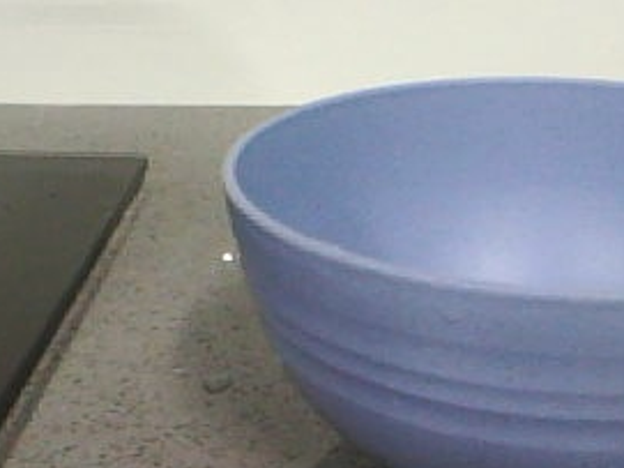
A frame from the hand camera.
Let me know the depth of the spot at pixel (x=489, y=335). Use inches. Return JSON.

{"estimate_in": 7.8}

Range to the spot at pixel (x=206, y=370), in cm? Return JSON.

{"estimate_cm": 32.3}

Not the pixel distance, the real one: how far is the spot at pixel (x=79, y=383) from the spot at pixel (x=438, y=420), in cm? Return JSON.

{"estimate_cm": 13.6}

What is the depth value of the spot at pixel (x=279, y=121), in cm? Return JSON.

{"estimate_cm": 29.4}

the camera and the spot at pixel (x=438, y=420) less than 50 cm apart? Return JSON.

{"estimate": true}

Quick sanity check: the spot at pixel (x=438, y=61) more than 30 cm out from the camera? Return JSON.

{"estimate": true}

